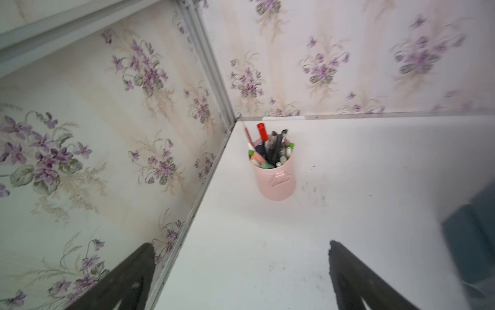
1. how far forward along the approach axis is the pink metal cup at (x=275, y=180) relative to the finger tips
Approx. 23 centimeters.
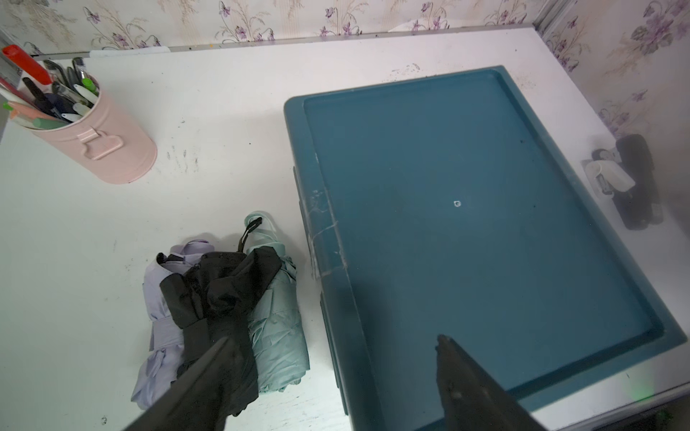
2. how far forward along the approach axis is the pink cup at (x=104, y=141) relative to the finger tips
Approx. 26 centimeters.
